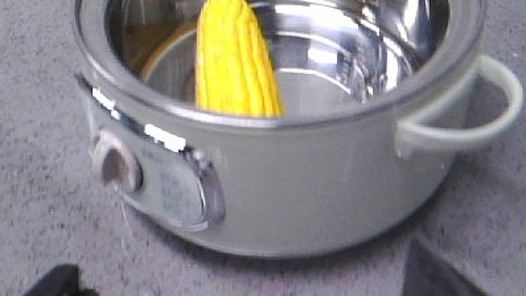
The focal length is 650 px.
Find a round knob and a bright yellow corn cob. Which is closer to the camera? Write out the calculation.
Round knob: pixel (114, 160), depth ≈ 35.5 cm
Bright yellow corn cob: pixel (234, 77), depth ≈ 39.1 cm
Compare the depths: 35.5 < 39.1
Closer: round knob
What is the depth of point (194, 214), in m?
0.352
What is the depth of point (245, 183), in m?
0.330
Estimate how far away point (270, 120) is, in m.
0.308
